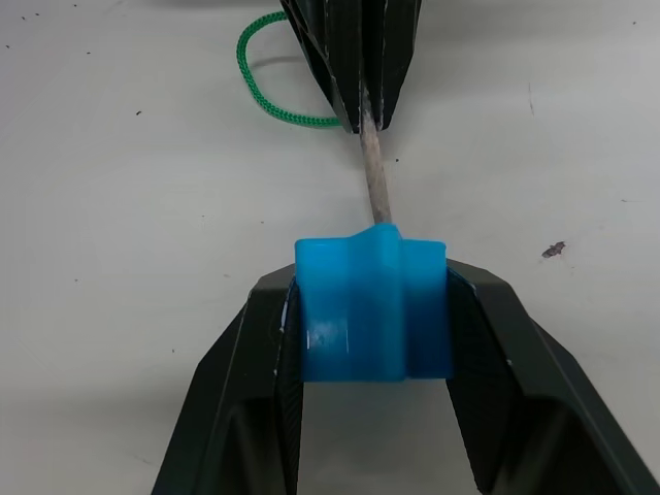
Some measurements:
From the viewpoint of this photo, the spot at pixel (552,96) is 12 centimeters away.
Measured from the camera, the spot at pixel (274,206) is 11 centimeters away.
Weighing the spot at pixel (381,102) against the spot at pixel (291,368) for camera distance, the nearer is the spot at pixel (291,368).
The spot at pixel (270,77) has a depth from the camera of 12 centimeters.
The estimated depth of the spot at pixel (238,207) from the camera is 11 centimeters.
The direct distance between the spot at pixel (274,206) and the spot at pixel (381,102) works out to 4 centimeters.
